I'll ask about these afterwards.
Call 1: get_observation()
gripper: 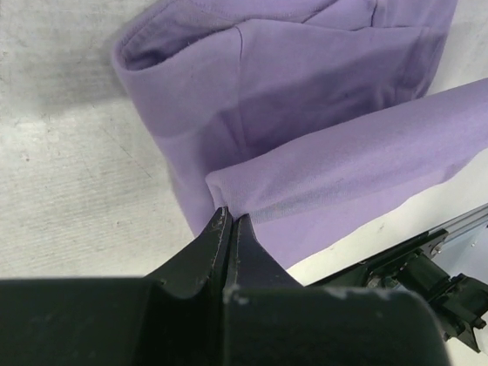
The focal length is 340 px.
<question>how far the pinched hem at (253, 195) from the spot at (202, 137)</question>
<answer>2.7 inches</answer>
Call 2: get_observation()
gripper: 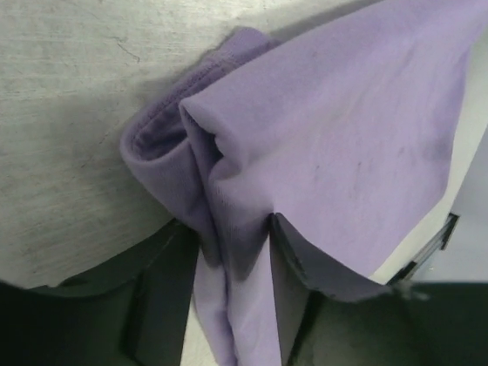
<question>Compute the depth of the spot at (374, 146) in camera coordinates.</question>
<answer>8.3 inches</answer>
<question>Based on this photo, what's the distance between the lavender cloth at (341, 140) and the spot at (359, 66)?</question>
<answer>1.9 inches</answer>
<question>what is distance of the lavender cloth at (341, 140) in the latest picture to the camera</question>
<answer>7.1 inches</answer>
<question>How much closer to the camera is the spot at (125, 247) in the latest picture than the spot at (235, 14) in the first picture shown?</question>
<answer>2.2 inches</answer>
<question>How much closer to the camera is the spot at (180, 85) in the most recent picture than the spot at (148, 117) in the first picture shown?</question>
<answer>2.9 inches</answer>
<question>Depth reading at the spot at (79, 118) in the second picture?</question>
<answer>3.9 inches</answer>
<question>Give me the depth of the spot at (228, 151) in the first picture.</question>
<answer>9.1 inches</answer>
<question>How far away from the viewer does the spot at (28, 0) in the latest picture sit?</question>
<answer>3.1 inches</answer>
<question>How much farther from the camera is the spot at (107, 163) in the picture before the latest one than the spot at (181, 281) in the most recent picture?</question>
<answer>3.4 inches</answer>
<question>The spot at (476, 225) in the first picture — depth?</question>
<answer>26.9 inches</answer>
